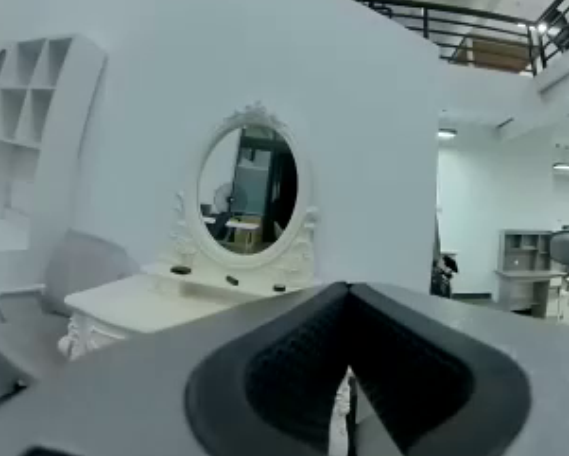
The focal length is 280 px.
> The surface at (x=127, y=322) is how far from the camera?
0.918 m.
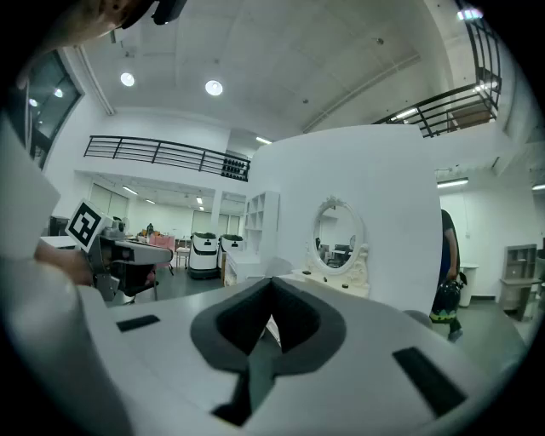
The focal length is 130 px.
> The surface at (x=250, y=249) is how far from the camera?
2.397 m.
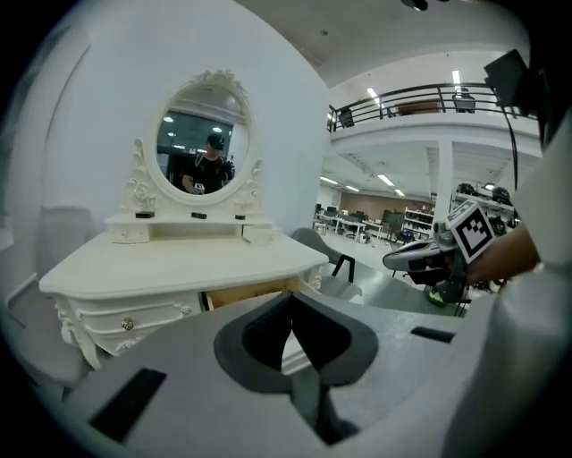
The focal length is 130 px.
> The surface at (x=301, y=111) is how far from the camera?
0.773 m.
